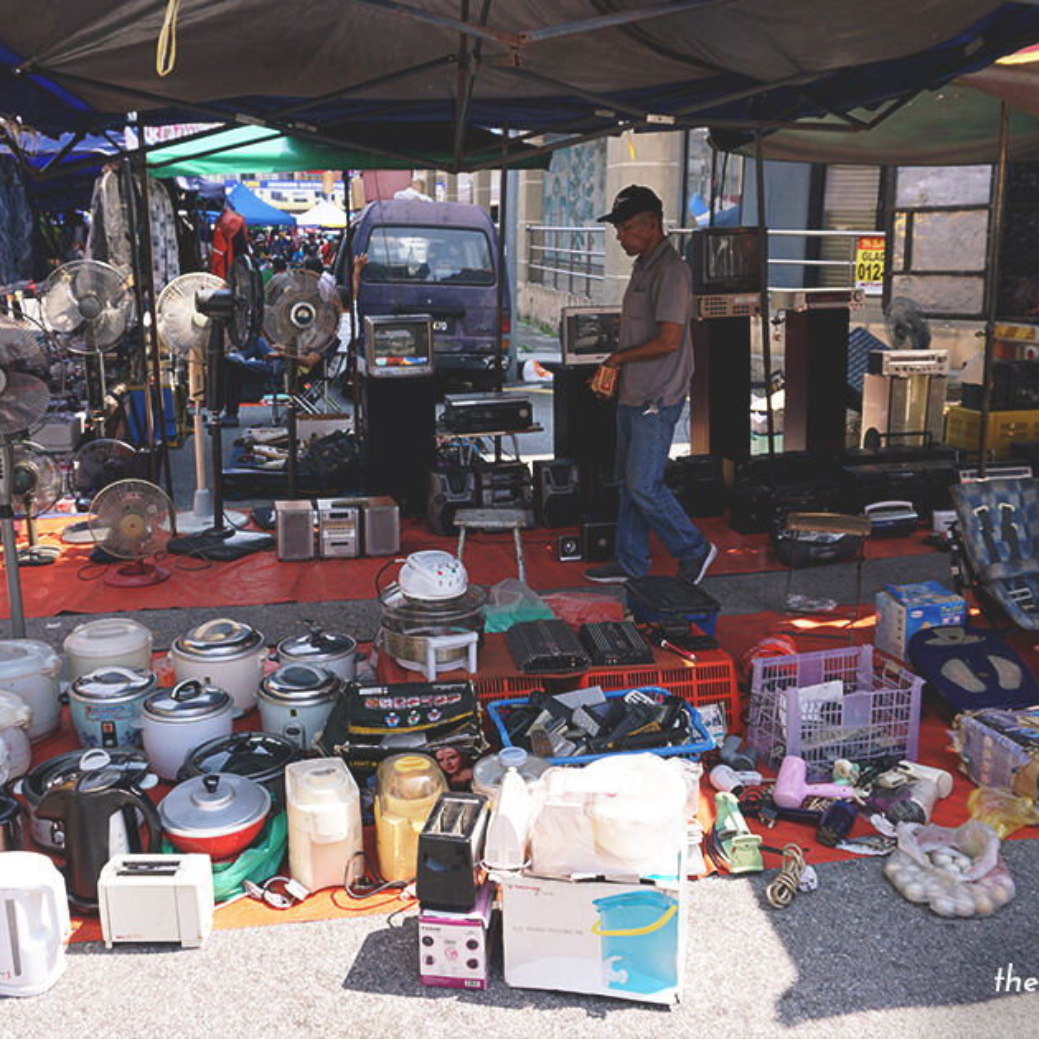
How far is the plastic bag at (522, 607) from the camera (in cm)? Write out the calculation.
Endpoints: (484, 612), (553, 612)
Physical size ≈ 35.2 cm
Size in pixels = 553 - 484 = 69 px
Focal length ≈ 1070 px
Depth = focal length * physical size / size in pixels = 1070 * 35.2 / 69 = 545.9 cm
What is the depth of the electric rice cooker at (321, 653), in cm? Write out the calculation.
Endpoints: (279, 643), (355, 659)
Physical size ≈ 33.2 cm
Size in pixels = sqrt((355 - 279)^2 + (659 - 643)^2) = 78 px
Depth = focal length * physical size / size in pixels = 1070 * 33.2 / 78 = 455.4 cm
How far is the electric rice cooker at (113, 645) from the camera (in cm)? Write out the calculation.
Endpoints: (65, 653), (152, 639)
Physical size ≈ 38.6 cm
Size in pixels = sqrt((152 - 65)^2 + (653 - 639)^2) = 88 px
Depth = focal length * physical size / size in pixels = 1070 * 38.6 / 88 = 469.3 cm
